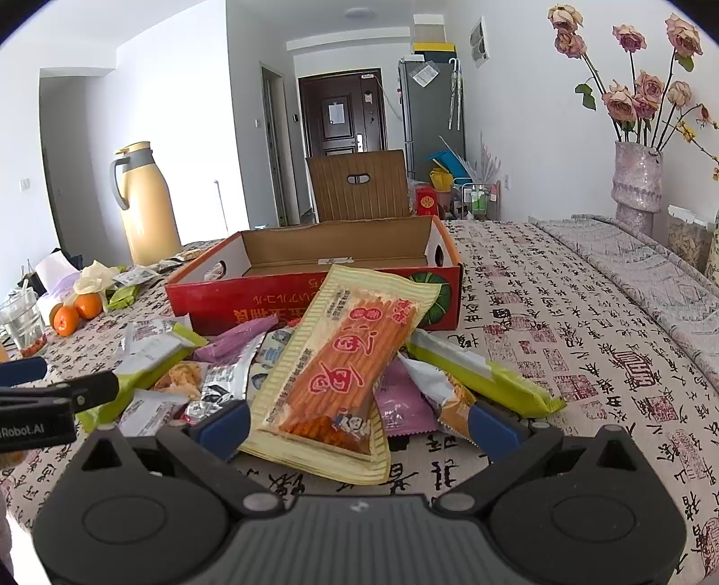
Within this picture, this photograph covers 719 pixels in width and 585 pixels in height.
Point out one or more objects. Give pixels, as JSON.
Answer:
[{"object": "open red cardboard box", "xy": [315, 288]}]

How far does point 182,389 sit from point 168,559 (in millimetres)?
234

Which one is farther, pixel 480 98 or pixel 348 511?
pixel 480 98

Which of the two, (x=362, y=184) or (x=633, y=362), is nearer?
(x=633, y=362)

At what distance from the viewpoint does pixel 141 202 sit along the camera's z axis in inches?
24.18

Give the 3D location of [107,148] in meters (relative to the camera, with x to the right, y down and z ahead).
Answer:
(-2.611, -1.816, 2.335)

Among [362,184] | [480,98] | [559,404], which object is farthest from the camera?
[480,98]

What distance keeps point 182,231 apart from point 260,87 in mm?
1694

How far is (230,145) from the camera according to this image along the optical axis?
2.39m

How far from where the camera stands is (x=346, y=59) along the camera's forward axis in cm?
355.3

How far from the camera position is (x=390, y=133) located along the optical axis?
4143 millimetres

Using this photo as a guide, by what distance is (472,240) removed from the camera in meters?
0.59

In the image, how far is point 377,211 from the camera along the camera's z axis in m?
1.26

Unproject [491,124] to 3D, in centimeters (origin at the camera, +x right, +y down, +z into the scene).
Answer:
(87.0, -133.1, 181.5)

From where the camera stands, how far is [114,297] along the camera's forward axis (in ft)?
1.56

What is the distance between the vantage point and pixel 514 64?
1192 mm

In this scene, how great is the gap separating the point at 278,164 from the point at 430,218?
11.972 ft

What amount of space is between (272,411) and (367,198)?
1.18 m
